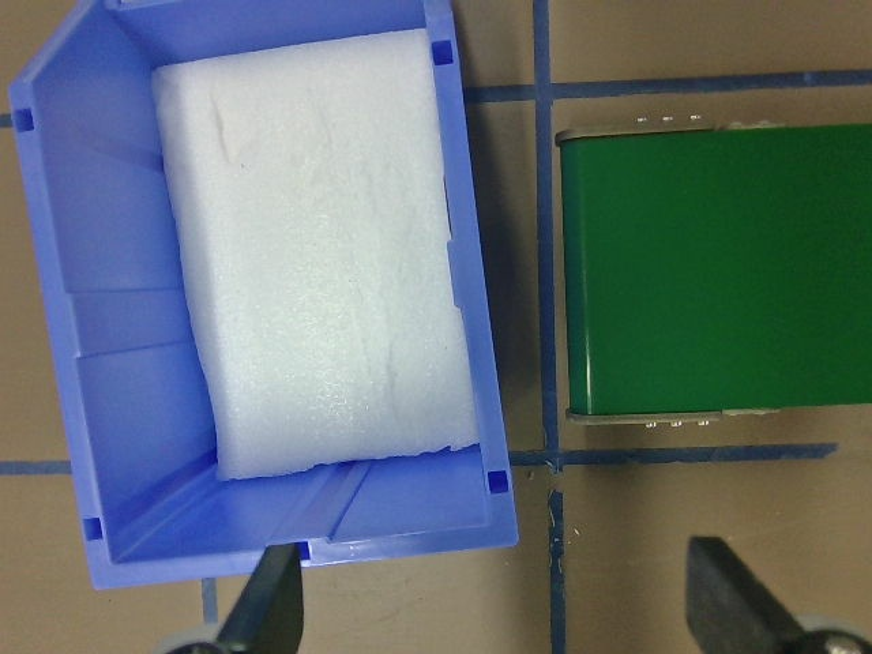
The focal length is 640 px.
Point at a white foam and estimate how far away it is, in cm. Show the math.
Location: (304, 156)
Opposite edges: (288, 46), (348, 459)
Apparent size = √((348 − 288)² + (459 − 46)²) = 417 px
Physical size ≈ 25.2 cm
Distance from the camera = focal length × physical size / apparent size = 640 × 25.2 / 417 = 38.7 cm
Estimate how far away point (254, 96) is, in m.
0.38
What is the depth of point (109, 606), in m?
0.44
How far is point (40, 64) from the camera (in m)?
0.30
